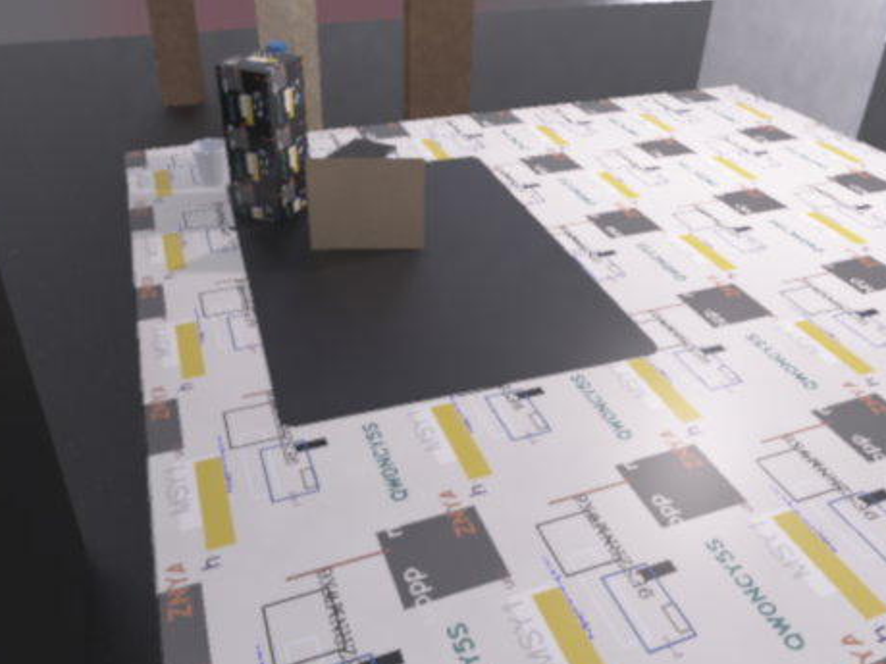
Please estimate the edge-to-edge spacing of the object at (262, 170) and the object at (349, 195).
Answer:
Around 1.6 centimeters.
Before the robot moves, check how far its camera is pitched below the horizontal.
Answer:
Around 36 deg.
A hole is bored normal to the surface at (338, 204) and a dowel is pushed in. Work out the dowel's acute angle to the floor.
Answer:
Around 0 deg.
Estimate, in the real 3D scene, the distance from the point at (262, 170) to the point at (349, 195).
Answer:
Around 13.6 centimeters.
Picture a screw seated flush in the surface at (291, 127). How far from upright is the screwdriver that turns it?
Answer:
Around 90 deg.
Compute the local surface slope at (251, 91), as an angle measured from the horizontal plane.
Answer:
Around 90 deg.
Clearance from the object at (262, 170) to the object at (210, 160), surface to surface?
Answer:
Around 5.8 centimeters.
